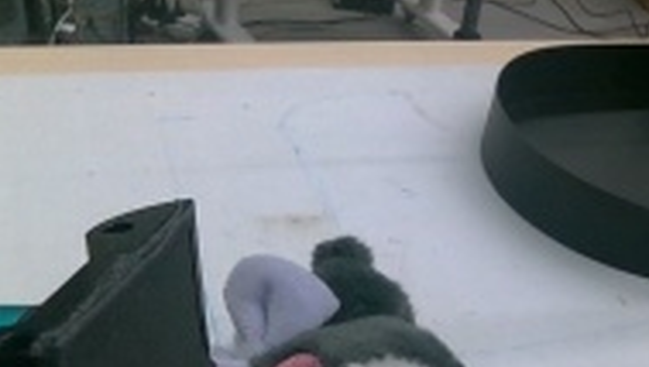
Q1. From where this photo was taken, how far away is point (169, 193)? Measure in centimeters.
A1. 29.3

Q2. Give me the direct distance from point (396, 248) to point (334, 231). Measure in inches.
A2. 1.0

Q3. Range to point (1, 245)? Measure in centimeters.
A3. 26.0

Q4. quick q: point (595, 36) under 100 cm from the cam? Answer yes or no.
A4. No

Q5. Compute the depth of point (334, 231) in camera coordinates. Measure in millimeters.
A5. 281

